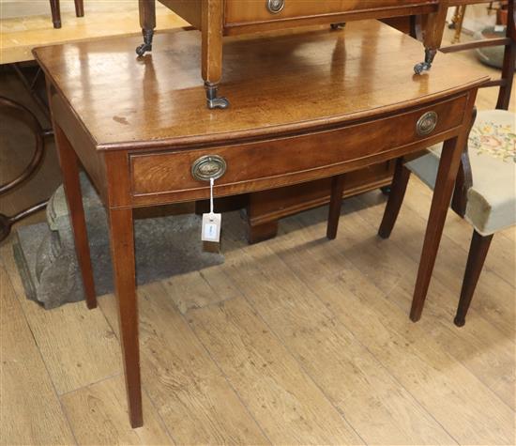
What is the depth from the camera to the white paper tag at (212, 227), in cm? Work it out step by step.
Edge pixels: (212, 212), (210, 242)
Real span across the view ≈ 5.8 cm
Apparent span = √((212 − 210)² + (242 − 212)²) = 30 px
Focal length ≈ 650 px
Depth = focal length × real span / apparent span = 650 × 5.8 / 30 = 125.7 cm
